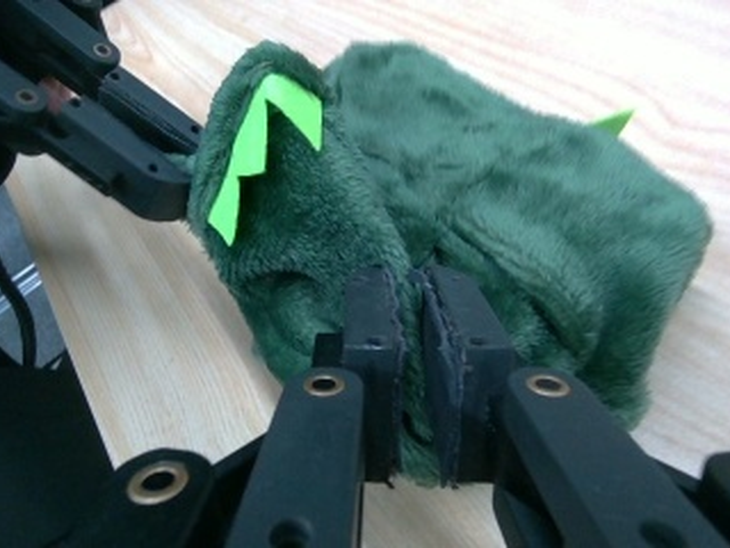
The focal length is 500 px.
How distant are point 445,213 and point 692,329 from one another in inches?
3.59

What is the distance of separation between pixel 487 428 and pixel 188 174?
11.2 centimetres

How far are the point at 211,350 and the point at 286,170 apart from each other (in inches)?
4.33

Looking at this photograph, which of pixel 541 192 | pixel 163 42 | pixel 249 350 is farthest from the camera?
pixel 163 42

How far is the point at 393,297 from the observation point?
93 mm

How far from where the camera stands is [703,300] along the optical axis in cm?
15.7

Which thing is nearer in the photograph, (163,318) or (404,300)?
(404,300)

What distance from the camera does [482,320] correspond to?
8.1 cm

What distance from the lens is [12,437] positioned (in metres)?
0.194

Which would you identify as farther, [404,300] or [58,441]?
[58,441]

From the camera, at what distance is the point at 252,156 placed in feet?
0.371

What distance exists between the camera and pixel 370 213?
4.20 inches

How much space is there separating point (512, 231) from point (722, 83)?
0.503ft

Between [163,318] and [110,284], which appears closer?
[163,318]

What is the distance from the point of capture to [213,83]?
0.315m

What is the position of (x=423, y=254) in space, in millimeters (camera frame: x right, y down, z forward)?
(14, -5, 120)

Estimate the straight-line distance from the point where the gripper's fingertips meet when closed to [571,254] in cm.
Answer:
4.5

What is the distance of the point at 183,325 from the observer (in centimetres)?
21.1

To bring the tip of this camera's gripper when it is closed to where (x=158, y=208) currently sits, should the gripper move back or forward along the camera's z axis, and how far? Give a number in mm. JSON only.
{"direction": "forward", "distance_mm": 35}

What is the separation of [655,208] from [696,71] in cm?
13.0

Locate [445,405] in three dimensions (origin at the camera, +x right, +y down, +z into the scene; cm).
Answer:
(1.3, 2.0, 7.7)

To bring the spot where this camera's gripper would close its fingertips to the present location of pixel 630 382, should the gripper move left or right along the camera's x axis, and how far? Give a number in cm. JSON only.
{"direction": "right", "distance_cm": 5.3}

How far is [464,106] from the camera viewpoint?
156 mm

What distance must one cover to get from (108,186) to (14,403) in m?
0.126

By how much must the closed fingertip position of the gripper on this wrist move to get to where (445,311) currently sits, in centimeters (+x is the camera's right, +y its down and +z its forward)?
(0.6, 0.0, -2.6)

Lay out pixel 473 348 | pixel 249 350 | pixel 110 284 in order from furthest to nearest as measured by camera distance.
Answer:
pixel 110 284
pixel 249 350
pixel 473 348

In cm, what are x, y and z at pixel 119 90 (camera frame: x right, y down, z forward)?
(-7.5, -5.6, 15.0)
